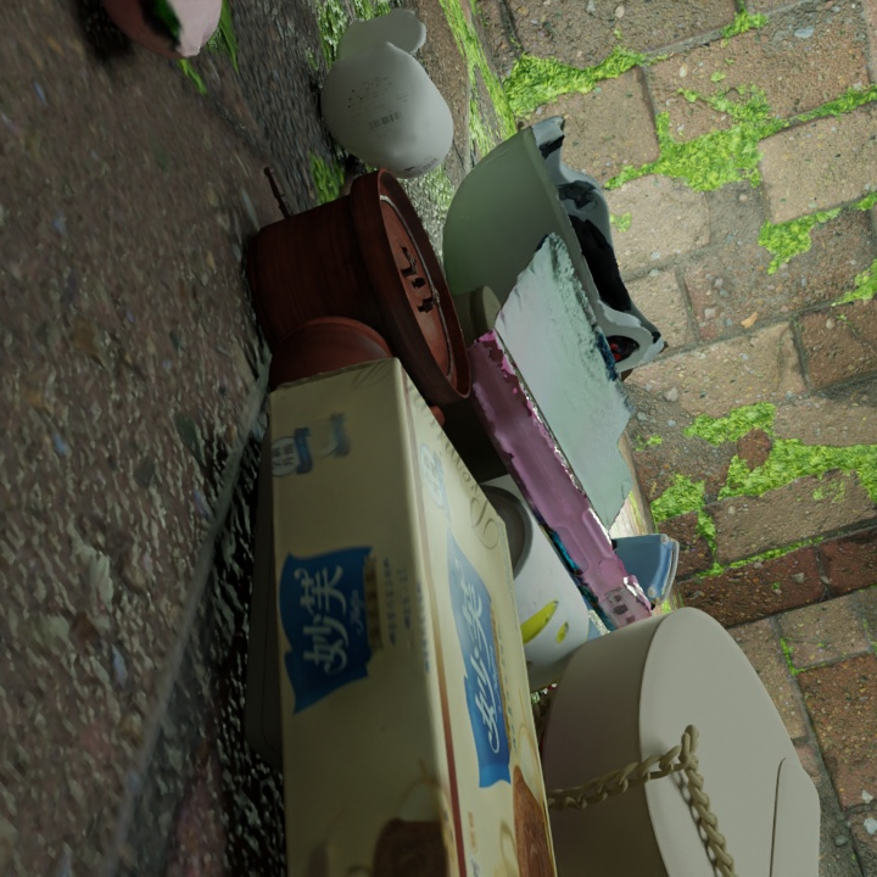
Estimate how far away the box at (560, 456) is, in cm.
69.1
